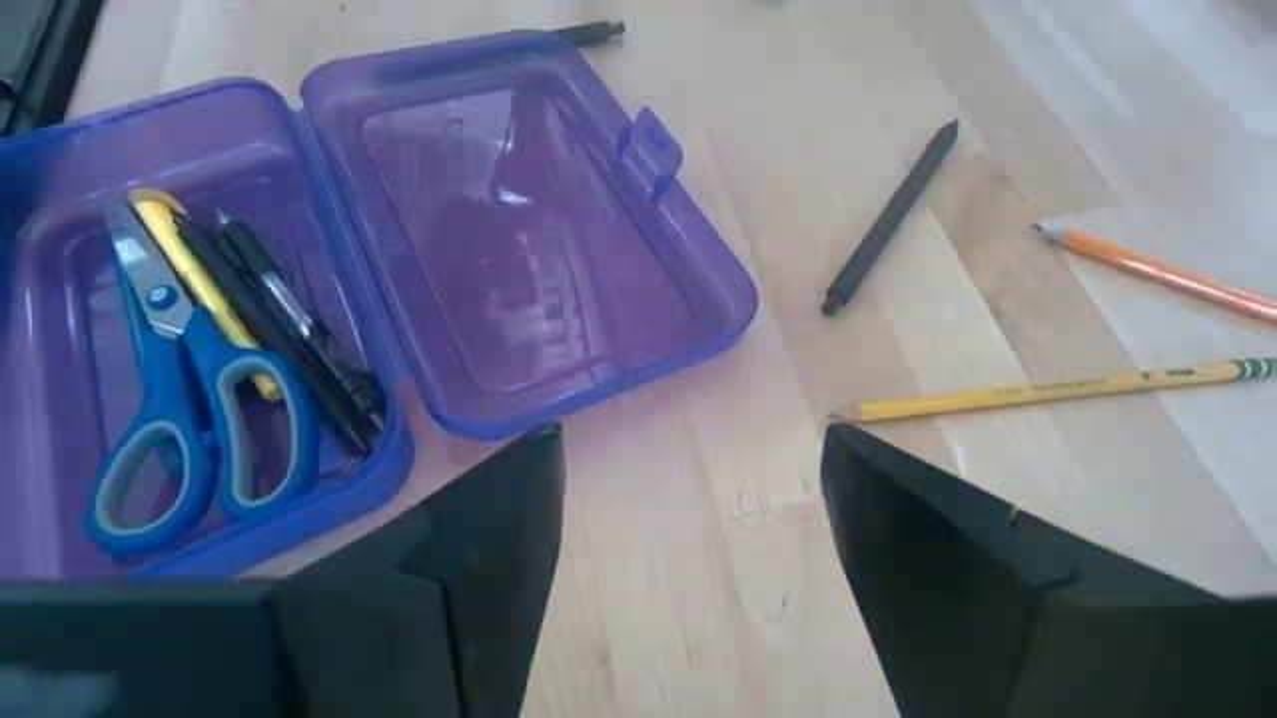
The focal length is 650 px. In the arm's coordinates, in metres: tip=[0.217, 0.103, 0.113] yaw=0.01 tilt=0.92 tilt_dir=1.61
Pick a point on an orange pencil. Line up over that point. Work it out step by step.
Orange pencil: pixel (1156, 274)
Where the gripper would land: (681, 612)
Gap right in the picture ≈ 0.220 m
Gap up in the picture ≈ 0.145 m
Picture right, in the arm's axes = (cos(yaw), sin(yaw)) = (cos(0.01), sin(0.01)) = (1.000, 0.010)
Picture up, in the arm's axes = (-sin(yaw), cos(yaw)) = (-0.010, 1.000)
Move = gap right · picture right + gap up · picture up = 0.220 · (1.000, 0.010) + 0.145 · (-0.010, 1.000) = (0.219, 0.147) m
Target = tip + move = (0.217, 0.103) + (0.219, 0.147) = (0.436, 0.250) m
Length of the move = √(0.219² + 0.147²) = 0.264 m
Lined up before the move (within 0.02 m)? 0.264 ≥ 0.02, so no
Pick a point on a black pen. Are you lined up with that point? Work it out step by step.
Black pen: pixel (896, 208)
Where the gripper would land: (681, 612)
Gap right in the picture ≈ 0.108 m
Gap up in the picture ≈ 0.181 m
Picture right, in the arm's axes = (cos(yaw), sin(yaw)) = (cos(0.01), sin(0.01)) = (1.000, 0.010)
Picture up, in the arm's axes = (-sin(yaw), cos(yaw)) = (-0.010, 1.000)
Move = gap right · picture right + gap up · picture up = 0.108 · (1.000, 0.010) + 0.181 · (-0.010, 1.000) = (0.106, 0.182) m
Target = tip + move = (0.217, 0.103) + (0.106, 0.182) = (0.323, 0.285) m
Length of the move = √(0.106² + 0.182²) = 0.211 m
Lined up (within 0.02 m)? 0.211 ≥ 0.02, so no
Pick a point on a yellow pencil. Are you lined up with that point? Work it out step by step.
Yellow pencil: pixel (1056, 391)
Where the gripper would land: (681, 612)
Gap right in the picture ≈ 0.154 m
Gap up in the picture ≈ 0.083 m
Picture right, in the arm's axes = (cos(yaw), sin(yaw)) = (cos(0.01), sin(0.01)) = (1.000, 0.010)
Picture up, in the arm's axes = (-sin(yaw), cos(yaw)) = (-0.010, 1.000)
Move = gap right · picture right + gap up · picture up = 0.154 · (1.000, 0.010) + 0.083 · (-0.010, 1.000) = (0.153, 0.085) m
Target = tip + move = (0.217, 0.103) + (0.153, 0.085) = (0.370, 0.188) m
Length of the move = √(0.153² + 0.085²) = 0.175 m
Lined up (within 0.02 m)? 0.175 ≥ 0.02, so no
